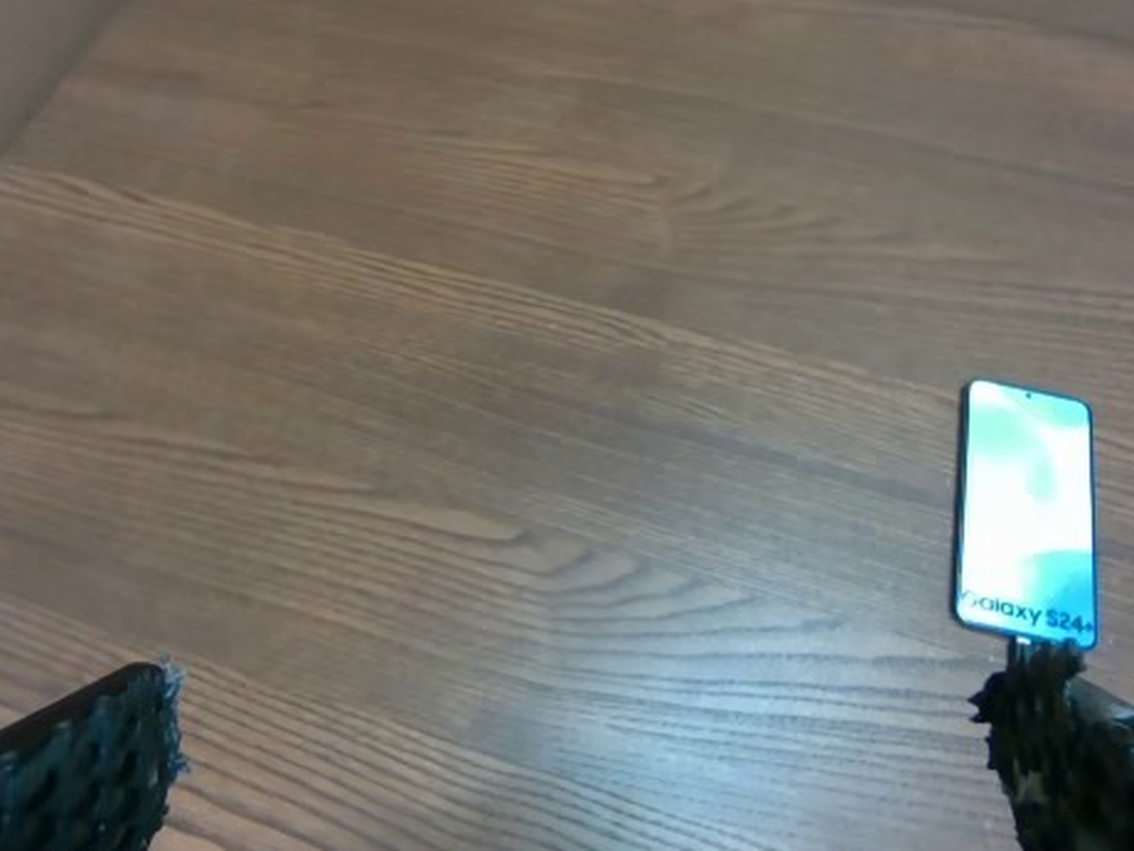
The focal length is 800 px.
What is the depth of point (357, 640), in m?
0.435
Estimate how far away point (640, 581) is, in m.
0.450
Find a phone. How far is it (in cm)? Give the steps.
Location: (1029, 463)
Endpoints: (960, 514), (1093, 514)
Size in pixels = 1093 - 960 = 133 px
Actual size ~ 7.9 cm
Depth = focal length * actual size / size in pixels = 800 * 7.9 / 133 = 47.5 cm
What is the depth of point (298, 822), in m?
0.396
